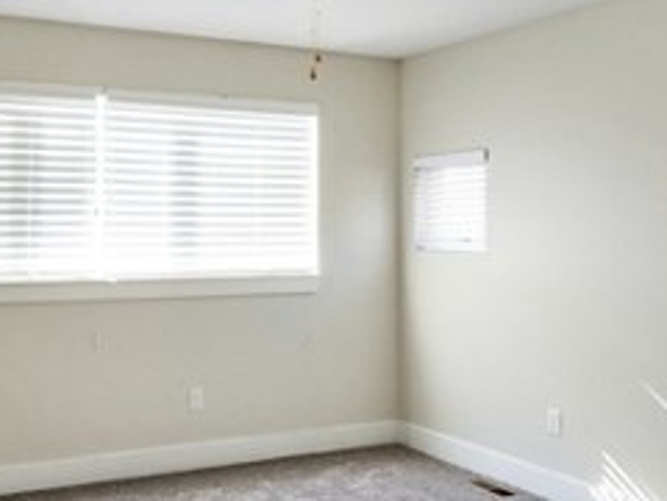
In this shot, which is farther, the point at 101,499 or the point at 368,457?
the point at 368,457

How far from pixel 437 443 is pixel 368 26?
97.8 inches

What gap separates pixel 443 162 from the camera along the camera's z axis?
17.5 ft

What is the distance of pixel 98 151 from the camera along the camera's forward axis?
4559mm

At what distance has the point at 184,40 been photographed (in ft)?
16.0

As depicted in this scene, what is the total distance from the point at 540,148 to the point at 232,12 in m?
1.73

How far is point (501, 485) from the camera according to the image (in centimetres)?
485

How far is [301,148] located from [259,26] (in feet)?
2.90

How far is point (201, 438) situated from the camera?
4902 millimetres

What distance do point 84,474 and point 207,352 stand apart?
3.20 ft

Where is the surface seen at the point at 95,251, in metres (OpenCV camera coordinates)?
(-1.29, 0.01, 4.54)

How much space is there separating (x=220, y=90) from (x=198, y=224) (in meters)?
0.78

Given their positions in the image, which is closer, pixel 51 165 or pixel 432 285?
pixel 51 165

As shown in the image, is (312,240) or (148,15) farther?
(312,240)

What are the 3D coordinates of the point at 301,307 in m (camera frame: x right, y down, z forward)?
(-0.22, 0.35, 5.31)

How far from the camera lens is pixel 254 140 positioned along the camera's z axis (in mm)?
5161

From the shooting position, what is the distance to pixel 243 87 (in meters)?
5.08

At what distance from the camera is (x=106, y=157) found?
4.59 m

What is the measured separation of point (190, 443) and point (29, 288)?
1.31m

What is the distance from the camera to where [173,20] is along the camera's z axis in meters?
4.52

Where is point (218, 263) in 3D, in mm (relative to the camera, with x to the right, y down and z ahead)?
(-687, 74, 5003)
